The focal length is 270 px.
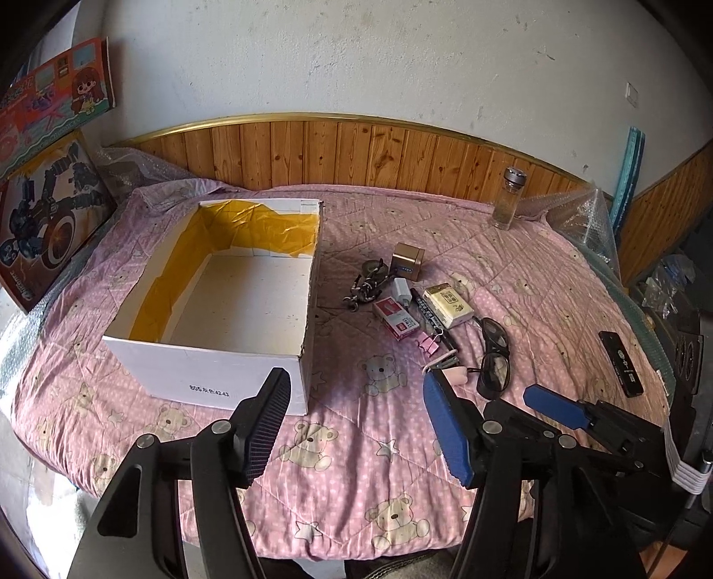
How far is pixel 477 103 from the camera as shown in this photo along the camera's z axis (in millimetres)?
563

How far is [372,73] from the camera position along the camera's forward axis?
519mm

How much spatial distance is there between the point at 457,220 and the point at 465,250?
16.6 cm

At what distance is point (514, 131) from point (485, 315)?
62.5cm

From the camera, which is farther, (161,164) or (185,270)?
(161,164)

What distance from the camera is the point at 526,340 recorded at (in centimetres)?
40.2

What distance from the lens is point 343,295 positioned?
44.2 centimetres

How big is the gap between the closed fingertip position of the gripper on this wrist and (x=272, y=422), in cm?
4.9

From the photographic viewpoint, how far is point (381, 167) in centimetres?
70.9

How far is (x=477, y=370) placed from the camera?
33.8cm

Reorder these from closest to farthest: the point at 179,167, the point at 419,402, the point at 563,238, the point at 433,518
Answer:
1. the point at 433,518
2. the point at 419,402
3. the point at 179,167
4. the point at 563,238

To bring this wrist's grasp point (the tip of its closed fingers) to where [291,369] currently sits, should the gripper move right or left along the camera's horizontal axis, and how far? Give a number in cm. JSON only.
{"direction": "left", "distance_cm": 5.4}

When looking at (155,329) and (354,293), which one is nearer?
(155,329)

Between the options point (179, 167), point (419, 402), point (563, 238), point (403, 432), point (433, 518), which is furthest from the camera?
point (563, 238)

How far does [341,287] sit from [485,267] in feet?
1.044

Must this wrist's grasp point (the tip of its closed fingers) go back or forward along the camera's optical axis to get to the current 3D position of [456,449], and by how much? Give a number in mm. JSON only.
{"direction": "back", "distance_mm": 55}

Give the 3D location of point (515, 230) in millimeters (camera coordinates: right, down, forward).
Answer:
(488, -220, 719)

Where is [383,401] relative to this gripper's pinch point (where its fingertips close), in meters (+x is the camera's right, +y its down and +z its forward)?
(0.032, 0.086, 0.186)

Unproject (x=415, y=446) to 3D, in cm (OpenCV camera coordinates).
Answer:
(6.6, 16.4, 27.5)

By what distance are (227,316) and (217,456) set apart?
1.178 ft

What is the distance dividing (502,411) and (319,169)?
74.4 centimetres

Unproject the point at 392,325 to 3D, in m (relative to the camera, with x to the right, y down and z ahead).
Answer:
(0.051, 0.033, 0.386)

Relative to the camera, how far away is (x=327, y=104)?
578mm

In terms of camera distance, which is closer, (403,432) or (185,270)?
(403,432)

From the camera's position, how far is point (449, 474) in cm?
25.1

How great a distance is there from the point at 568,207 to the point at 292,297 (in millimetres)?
1012

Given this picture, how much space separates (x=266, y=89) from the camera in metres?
0.530
